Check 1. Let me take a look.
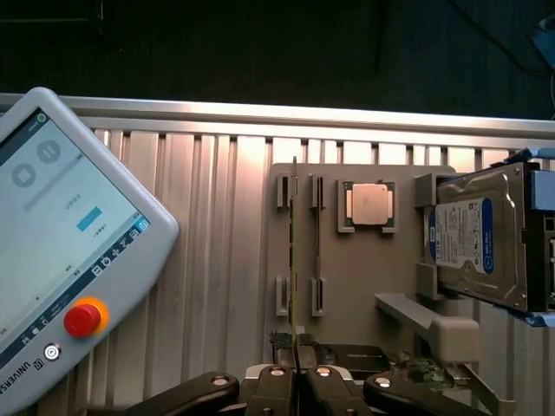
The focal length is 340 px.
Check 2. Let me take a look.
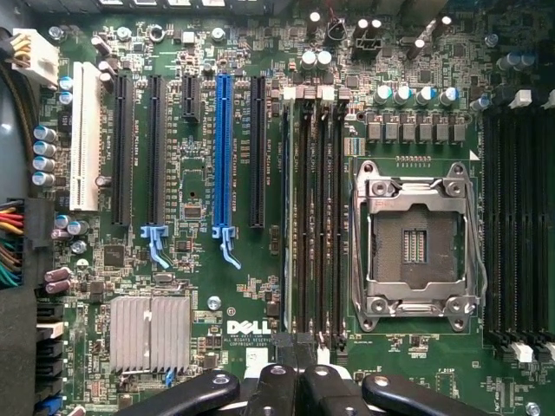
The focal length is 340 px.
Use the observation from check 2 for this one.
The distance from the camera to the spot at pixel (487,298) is 20.6 centimeters.
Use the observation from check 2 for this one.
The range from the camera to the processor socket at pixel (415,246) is 20.7 centimeters.
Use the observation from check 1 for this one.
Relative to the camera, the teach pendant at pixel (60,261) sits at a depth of 33.8 centimeters.
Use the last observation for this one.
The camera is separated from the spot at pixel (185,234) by 20.8 centimeters.
